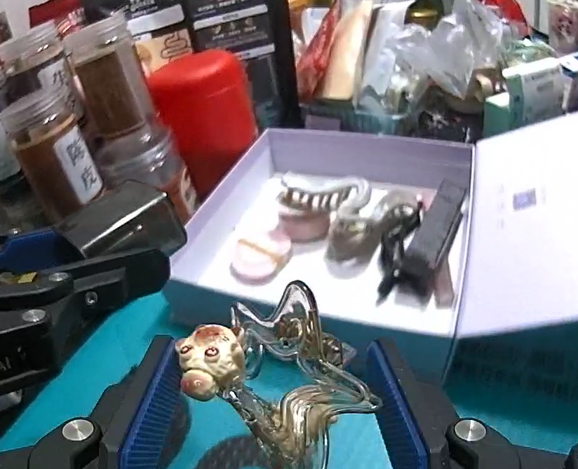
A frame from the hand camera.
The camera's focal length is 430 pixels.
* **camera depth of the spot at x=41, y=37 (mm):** 300
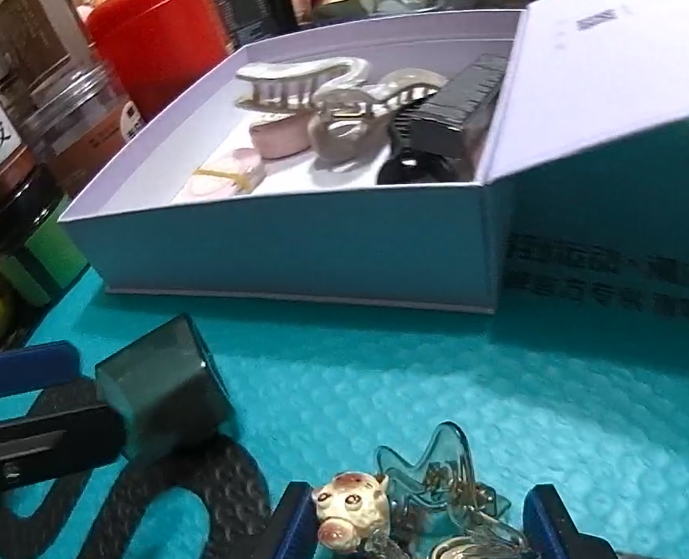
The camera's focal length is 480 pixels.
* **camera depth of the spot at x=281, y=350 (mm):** 191
